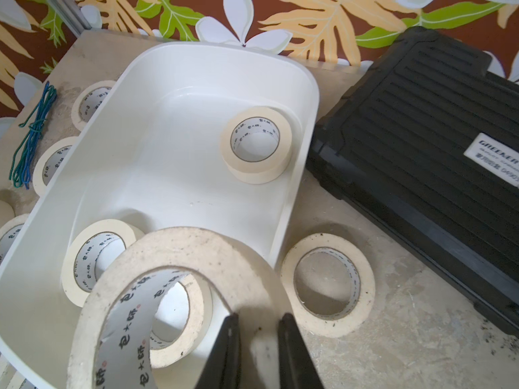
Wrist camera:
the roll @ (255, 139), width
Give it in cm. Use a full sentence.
From the image, the width of the roll @ (255, 139) is estimated at 11.4 cm.
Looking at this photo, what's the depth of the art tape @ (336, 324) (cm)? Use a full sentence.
Relative to the camera, the art tape @ (336, 324) sits at a depth of 26.5 cm.
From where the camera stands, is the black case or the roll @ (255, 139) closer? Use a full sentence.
Out of the black case and the roll @ (255, 139), closest to the camera is the black case.
